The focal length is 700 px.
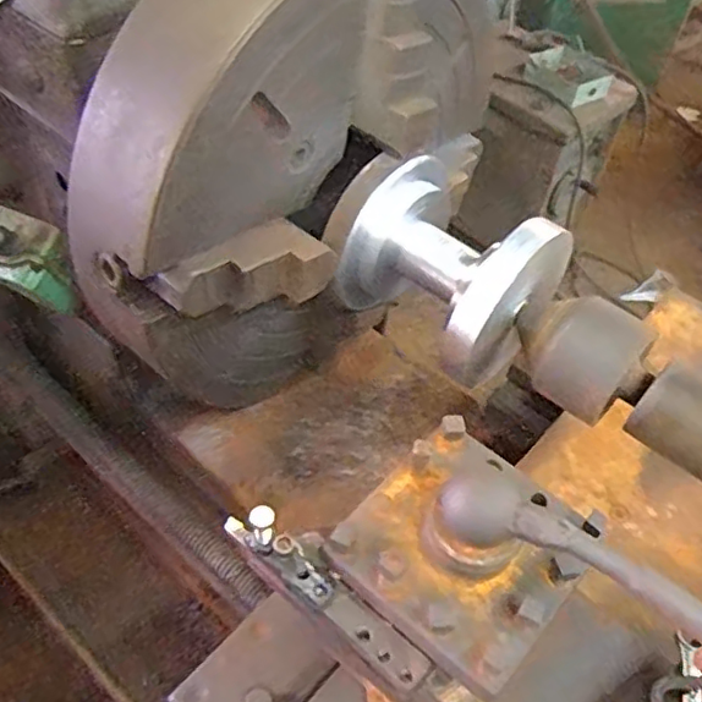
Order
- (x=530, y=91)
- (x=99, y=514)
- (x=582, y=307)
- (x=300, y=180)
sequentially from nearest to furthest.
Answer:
(x=582, y=307) < (x=300, y=180) < (x=99, y=514) < (x=530, y=91)

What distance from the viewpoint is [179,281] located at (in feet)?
1.869

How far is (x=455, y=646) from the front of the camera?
1.332 ft

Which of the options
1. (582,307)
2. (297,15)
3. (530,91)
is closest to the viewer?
(297,15)

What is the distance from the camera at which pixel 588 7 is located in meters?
2.358

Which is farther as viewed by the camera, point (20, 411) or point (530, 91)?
point (530, 91)

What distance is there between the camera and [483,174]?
182.0cm

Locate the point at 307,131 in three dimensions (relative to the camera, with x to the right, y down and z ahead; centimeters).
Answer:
(-3.7, -18.8, 61.0)

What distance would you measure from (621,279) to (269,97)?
1.969 metres

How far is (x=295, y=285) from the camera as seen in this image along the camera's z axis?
2.033 feet

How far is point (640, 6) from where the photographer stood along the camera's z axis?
2.384 meters

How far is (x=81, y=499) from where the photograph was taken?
1.152 meters

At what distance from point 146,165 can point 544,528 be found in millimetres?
368

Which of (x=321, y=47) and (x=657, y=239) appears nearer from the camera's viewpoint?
(x=321, y=47)

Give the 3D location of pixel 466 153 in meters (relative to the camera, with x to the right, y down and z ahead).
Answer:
(0.129, -0.221, 0.792)

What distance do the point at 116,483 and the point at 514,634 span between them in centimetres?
85.4

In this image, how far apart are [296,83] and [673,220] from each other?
195.8cm

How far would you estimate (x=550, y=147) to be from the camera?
1.756 m

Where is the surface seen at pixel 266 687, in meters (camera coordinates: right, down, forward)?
(-0.073, 0.288, 0.595)

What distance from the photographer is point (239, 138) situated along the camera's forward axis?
1.839 ft

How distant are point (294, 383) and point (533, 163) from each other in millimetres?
1107

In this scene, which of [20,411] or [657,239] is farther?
[657,239]

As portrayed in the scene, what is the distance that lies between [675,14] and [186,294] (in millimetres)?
2472
